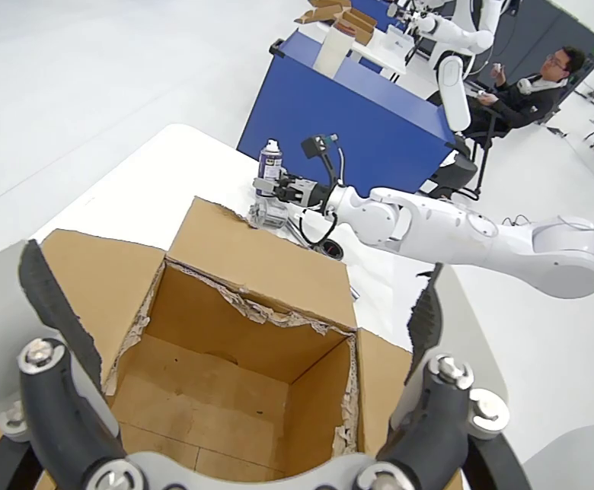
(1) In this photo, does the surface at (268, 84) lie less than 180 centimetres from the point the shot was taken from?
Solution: yes
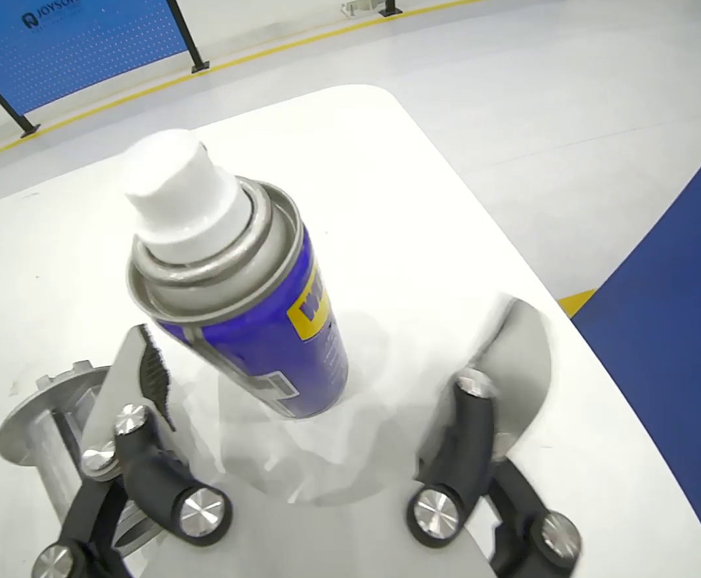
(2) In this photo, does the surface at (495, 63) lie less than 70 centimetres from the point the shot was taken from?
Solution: no
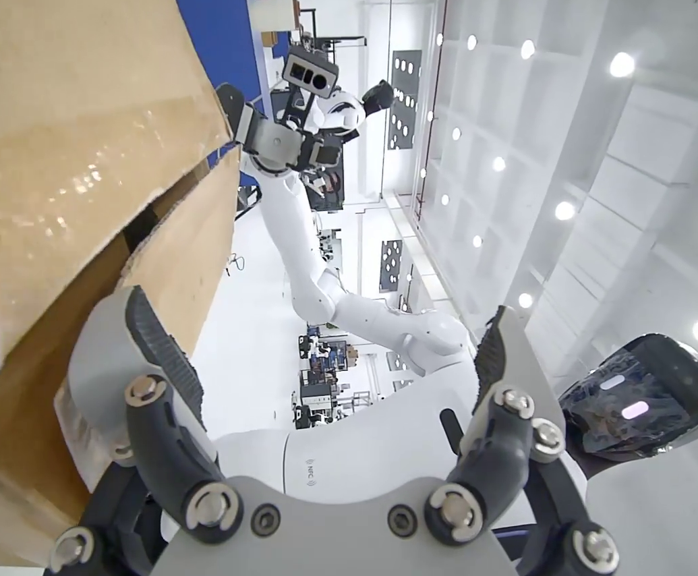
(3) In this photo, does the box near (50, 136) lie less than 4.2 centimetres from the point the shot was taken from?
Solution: no
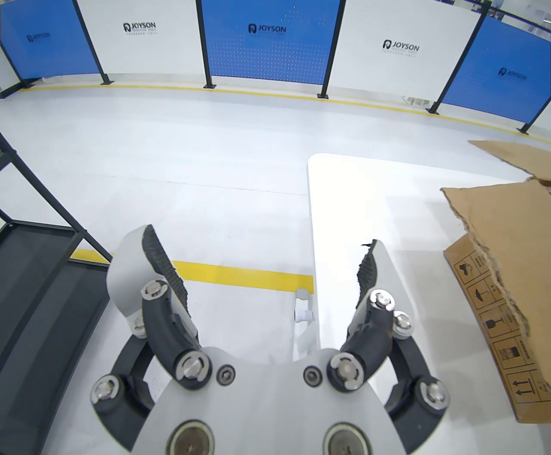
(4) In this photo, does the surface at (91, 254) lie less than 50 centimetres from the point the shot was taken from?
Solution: no
